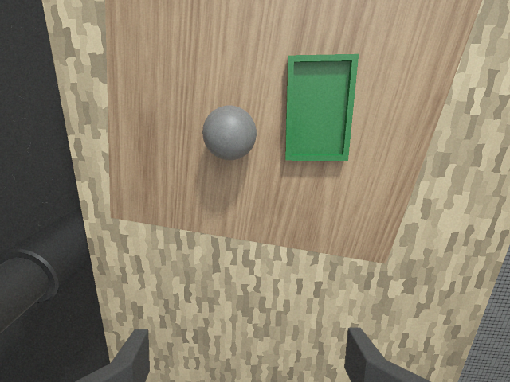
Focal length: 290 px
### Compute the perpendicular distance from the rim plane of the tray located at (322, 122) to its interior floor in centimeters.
0.8

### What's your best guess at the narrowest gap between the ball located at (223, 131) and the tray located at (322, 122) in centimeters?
3.4

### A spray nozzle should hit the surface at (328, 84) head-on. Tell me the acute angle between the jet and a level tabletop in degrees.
90

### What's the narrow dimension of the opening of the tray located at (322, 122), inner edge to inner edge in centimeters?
5.8

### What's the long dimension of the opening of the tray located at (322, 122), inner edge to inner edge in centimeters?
9.6

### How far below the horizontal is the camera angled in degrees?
70

